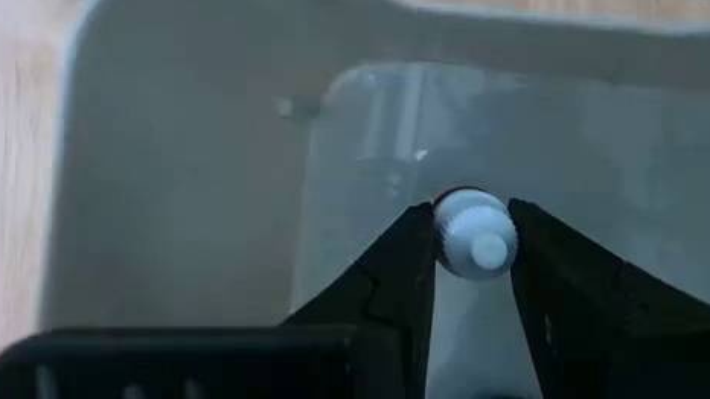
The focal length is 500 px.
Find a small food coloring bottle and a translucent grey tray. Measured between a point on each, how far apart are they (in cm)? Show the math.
Small food coloring bottle: pixel (473, 230), depth ≈ 9.0 cm
Translucent grey tray: pixel (204, 140), depth ≈ 10.2 cm
Offset across the image ≈ 5.7 cm
Depth offset = 10.2 − 9.0 = 1.2 cm
Total distance = √(offset across the image² + depth offset²) = √(5.7² + 1.2²) = 5.8 cm
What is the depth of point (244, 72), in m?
0.106
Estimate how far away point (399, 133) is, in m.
0.137
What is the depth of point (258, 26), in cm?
9.7
